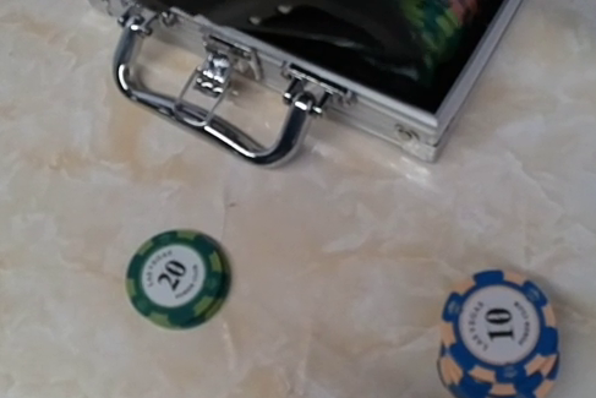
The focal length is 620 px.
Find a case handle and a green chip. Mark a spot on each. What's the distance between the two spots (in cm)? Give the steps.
Case handle: pixel (185, 115), depth ~ 27.5 cm
Green chip: pixel (176, 272), depth ~ 24.8 cm
Offset across the image ~ 6.6 cm
Depth offset = 27.5 - 24.8 = 2.7 cm
Total distance = sqrt(offset across the image**2 + depth offset**2) = sqrt(6.6**2 + 2.7**2) = 7.1 cm
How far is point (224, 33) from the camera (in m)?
0.27
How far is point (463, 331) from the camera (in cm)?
20.6
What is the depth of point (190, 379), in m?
0.23
